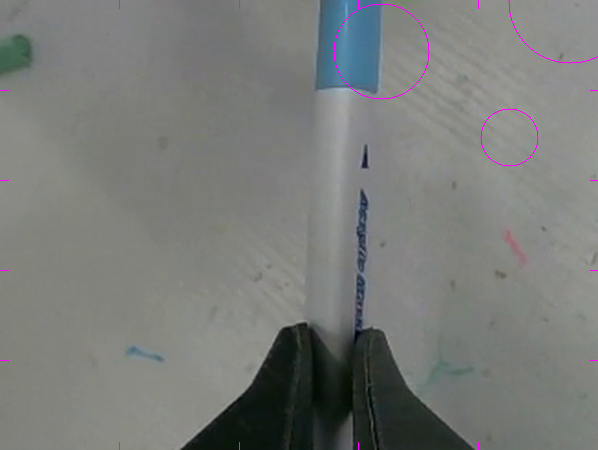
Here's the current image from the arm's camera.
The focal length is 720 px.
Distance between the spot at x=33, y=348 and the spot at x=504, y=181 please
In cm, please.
18.8 centimeters
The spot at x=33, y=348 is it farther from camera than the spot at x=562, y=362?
Yes
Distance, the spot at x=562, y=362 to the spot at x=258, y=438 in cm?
15.3 centimeters
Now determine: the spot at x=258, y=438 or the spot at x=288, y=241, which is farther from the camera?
The spot at x=288, y=241
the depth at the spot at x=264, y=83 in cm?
26.4 centimeters
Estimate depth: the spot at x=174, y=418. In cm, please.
26.0 centimeters
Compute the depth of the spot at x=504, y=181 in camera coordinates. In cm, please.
23.0 centimeters
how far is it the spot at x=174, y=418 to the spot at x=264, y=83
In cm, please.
12.5 centimeters
